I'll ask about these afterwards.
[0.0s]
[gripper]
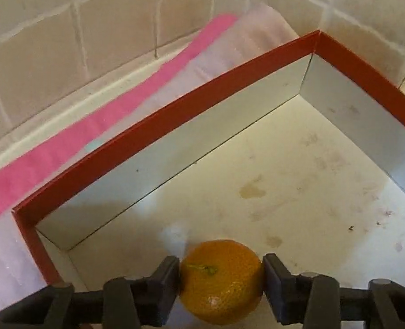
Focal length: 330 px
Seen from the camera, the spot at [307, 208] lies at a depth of 20.7 centimetres.
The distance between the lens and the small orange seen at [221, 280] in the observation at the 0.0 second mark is 12.2 centimetres.
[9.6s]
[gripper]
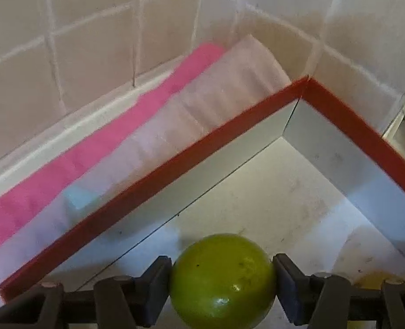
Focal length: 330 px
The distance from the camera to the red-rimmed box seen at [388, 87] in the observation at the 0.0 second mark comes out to 18.6 centimetres.
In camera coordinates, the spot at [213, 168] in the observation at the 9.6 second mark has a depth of 20.9 centimetres.
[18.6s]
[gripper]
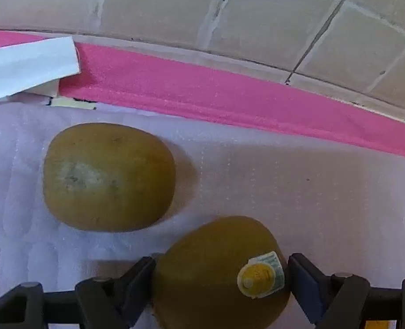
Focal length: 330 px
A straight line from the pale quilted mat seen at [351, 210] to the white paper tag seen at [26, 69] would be 23.7 centimetres long.
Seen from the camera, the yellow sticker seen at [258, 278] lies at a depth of 12.1 centimetres.
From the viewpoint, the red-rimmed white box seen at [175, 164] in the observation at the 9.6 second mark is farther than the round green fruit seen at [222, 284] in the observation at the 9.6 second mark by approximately 5.7 centimetres.
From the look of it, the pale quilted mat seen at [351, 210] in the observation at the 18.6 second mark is 22.2 centimetres from the camera.
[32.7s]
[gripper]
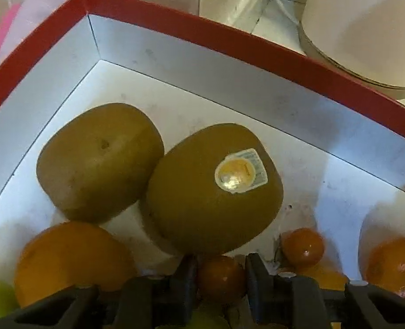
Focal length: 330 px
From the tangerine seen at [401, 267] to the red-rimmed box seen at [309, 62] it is 12.0 centimetres.
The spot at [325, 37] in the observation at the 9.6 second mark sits 22.5 centimetres from the camera.
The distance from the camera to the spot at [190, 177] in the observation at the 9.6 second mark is 19.3 centimetres.
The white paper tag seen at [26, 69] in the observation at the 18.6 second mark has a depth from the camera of 16.6 centimetres.
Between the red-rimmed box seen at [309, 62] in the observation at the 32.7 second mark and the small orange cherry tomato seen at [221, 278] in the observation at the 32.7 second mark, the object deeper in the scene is the red-rimmed box.
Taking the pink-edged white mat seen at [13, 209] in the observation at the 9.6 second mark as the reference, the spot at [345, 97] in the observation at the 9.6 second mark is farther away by 4.2 centimetres.
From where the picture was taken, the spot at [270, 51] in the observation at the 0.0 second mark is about 19.1 centimetres away.
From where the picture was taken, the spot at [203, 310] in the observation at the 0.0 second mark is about 12.1 centimetres away.
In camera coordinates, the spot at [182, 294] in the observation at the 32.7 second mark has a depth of 10.0 centimetres.
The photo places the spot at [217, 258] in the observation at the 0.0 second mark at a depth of 13.0 centimetres.
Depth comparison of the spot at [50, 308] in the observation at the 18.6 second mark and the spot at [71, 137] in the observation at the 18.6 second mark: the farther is the spot at [71, 137] in the observation at the 18.6 second mark.
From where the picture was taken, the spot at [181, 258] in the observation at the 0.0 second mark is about 18.6 centimetres away.
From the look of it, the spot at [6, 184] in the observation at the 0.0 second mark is 20.1 centimetres from the camera.
